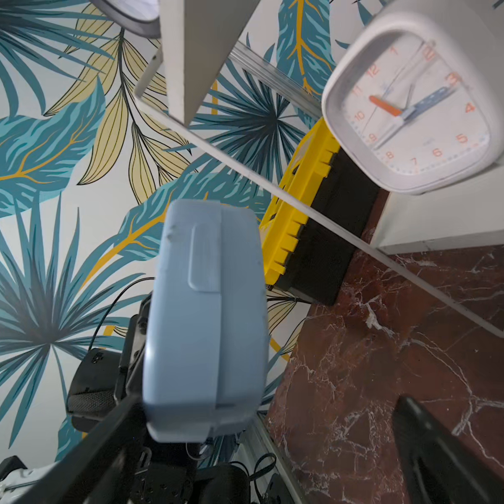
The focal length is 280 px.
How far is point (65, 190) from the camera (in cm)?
60.2
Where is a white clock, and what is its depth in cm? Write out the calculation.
Position in the image: (429, 90)
Edges: (368, 25), (491, 164)
Apparent span = sqrt((491 - 368)^2 + (164 - 25)^2) = 186 px
True span: about 8.8 cm
Depth = focal length * true span / apparent span = 280 * 8.8 / 186 = 13.2 cm
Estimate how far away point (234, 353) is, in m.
0.093
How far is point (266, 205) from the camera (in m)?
0.735
